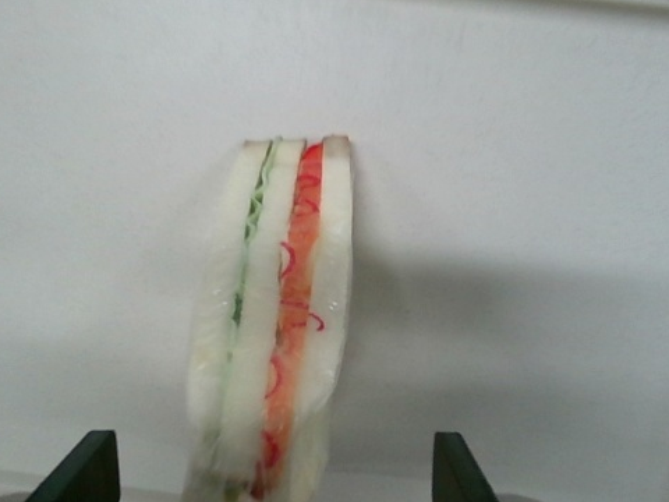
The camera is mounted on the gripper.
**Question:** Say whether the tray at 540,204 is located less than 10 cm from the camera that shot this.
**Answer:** No.

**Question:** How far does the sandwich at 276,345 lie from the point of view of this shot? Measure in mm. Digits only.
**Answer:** 175

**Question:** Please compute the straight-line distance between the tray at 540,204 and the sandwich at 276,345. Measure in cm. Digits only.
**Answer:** 13.2

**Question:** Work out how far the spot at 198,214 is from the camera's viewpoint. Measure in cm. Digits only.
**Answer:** 23.7

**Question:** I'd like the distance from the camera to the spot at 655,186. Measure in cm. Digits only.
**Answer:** 23.1

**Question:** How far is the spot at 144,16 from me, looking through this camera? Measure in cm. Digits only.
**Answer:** 22.3

